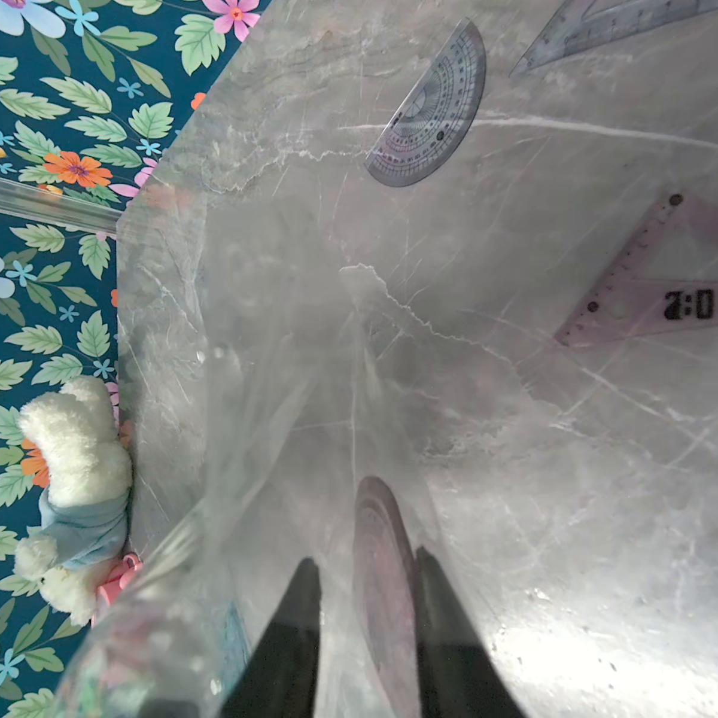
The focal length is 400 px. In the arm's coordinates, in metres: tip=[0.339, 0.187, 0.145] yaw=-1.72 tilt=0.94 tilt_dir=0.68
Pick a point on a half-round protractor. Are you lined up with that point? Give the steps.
Half-round protractor: at (428, 128)
Spot straight below the gripper: (564, 491)
Error right in the picture ≈ -0.068 m
Error up in the picture ≈ 0.197 m
Picture right, in the arm's axes = (cos(yaw), sin(yaw)) = (cos(-1.72), sin(-1.72)) = (-0.149, -0.989)
Picture up, in the arm's axes = (-sin(yaw), cos(yaw)) = (0.989, -0.149)
Move = error right × picture right + error up × picture up = -0.068 × (-0.149, -0.989) + 0.197 × (0.989, -0.149) = (0.205, 0.038) m
New position = tip + move = (0.339, 0.187) + (0.205, 0.038) = (0.544, 0.225) m
Length of the move = √(0.205² + 0.038²) = 0.208 m
Lined up (within 0.02 m)? 0.208 ≥ 0.02, so no
